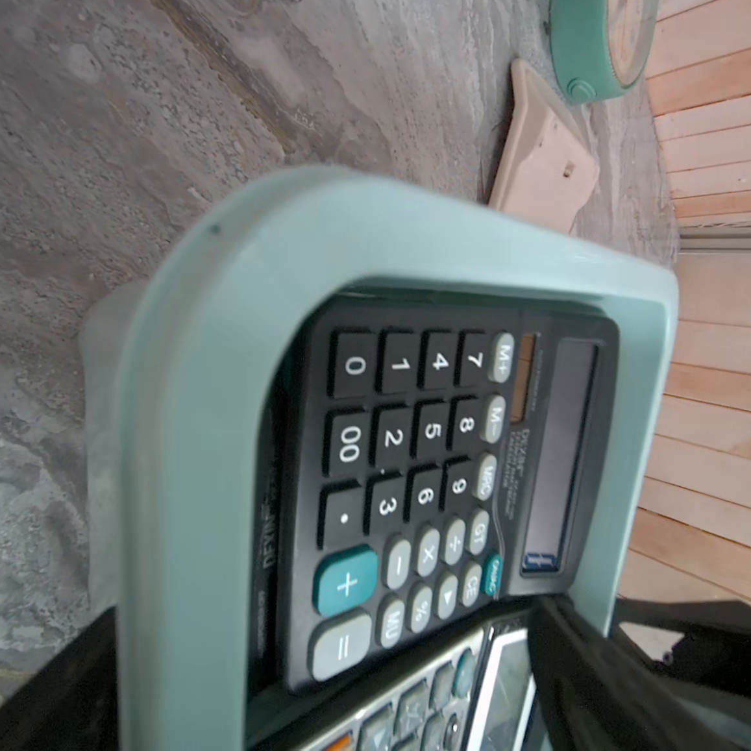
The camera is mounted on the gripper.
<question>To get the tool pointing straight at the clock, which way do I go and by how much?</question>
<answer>Shift it 19.2 centimetres to the right and 16.5 centimetres up.</answer>
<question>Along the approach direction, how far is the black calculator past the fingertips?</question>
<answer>3.3 centimetres along the approach axis.</answer>
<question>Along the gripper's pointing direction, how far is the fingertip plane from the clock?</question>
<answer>The clock: 32.5 centimetres.</answer>
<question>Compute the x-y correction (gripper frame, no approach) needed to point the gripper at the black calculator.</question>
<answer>Approximately 2.6 centimetres to the right and 1.9 centimetres up.</answer>
